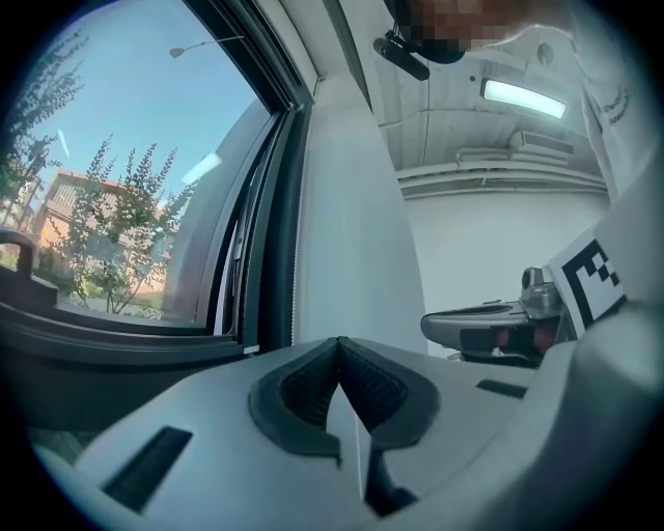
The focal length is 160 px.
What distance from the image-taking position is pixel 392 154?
1495 millimetres

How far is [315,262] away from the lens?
0.964ft

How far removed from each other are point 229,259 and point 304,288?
17.0 cm

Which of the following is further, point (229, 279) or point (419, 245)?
point (419, 245)

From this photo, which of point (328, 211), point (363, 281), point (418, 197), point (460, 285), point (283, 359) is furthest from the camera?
point (418, 197)

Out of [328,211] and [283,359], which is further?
[328,211]

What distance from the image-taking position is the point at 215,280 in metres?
0.260

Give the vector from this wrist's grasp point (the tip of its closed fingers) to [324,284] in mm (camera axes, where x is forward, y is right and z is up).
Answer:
(166, -24, 15)

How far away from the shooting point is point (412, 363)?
65 mm

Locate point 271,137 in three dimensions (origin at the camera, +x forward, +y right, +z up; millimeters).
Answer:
(366, -181, 368)

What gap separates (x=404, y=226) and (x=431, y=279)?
1.536 meters

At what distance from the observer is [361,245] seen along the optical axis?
10.59 inches

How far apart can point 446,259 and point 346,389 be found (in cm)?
183.0

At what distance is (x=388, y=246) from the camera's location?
9.88 inches

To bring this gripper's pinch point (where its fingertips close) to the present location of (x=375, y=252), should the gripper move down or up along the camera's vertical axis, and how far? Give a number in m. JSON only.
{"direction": "up", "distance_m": 0.072}

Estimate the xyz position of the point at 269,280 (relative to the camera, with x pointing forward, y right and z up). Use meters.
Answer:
(0.274, -0.118, -0.031)

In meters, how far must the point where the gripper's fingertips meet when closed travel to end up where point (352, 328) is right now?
0.138

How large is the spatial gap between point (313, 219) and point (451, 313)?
289 mm

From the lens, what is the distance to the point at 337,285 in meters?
0.266

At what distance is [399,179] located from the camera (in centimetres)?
151.7

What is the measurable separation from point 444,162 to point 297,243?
7.288 feet

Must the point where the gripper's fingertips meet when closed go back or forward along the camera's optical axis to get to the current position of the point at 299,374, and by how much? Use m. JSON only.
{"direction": "back", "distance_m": 0.044}

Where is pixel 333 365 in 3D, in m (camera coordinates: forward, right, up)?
(0.097, 0.000, -0.071)

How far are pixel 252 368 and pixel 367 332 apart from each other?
19.7 cm

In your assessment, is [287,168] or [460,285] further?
[460,285]

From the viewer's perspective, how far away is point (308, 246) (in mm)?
310

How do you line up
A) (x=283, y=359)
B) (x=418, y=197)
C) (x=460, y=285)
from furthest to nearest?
1. (x=418, y=197)
2. (x=460, y=285)
3. (x=283, y=359)
